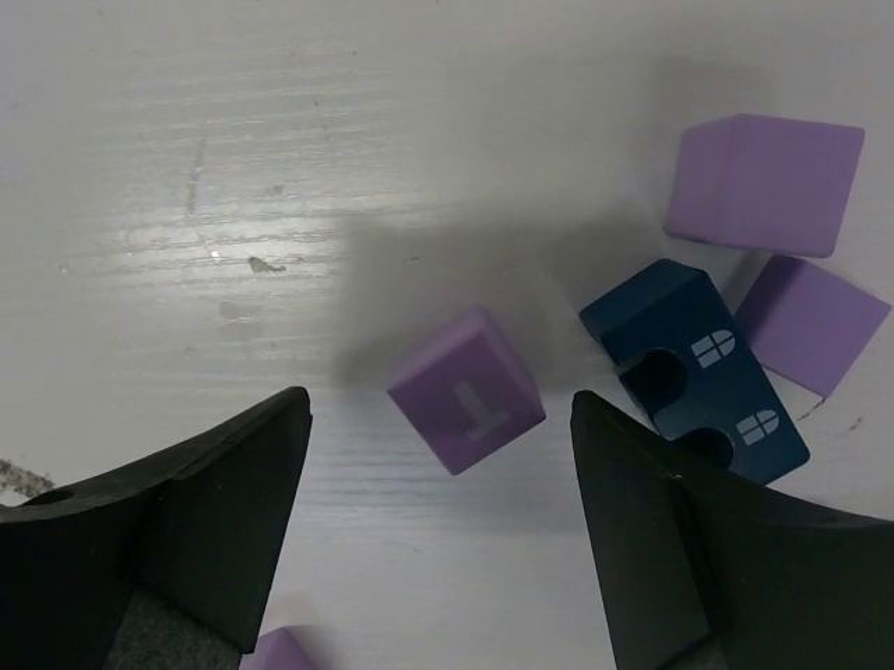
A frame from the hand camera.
<question>Drag the light purple block located at 271,645 horizontally toward the nearest side edge of the frame. Which of its sides is at the back, right or left?
A: left
B: right</question>
<answer>B</answer>
<question>Turn the image a quarter turn counterclockwise. Which of the purple cube located at 764,182 or the light purple block located at 271,645 would then be further right?
A: the light purple block
B: the purple cube</question>
<answer>A</answer>
<question>Sideways bump of the purple cube located at 764,182 with the gripper: leading edge is left or right, camera view?
A: right
B: left</question>
<answer>A</answer>
<question>For the longest reach from an image edge to the purple cube located at 764,182, should the arm enter from the left or right edge?
A: left
B: right</question>
<answer>A</answer>
<question>Splitting the image down the middle and listing items per half, on which half's list, left or right, does the dark blue notched block located at 665,327 appear?
A: left
B: right</question>
<answer>B</answer>
<question>Would a student be correct in claiming the camera is closer to the purple cube located at 764,182 than to the light purple block located at 271,645?
A: yes
B: no</question>
<answer>A</answer>
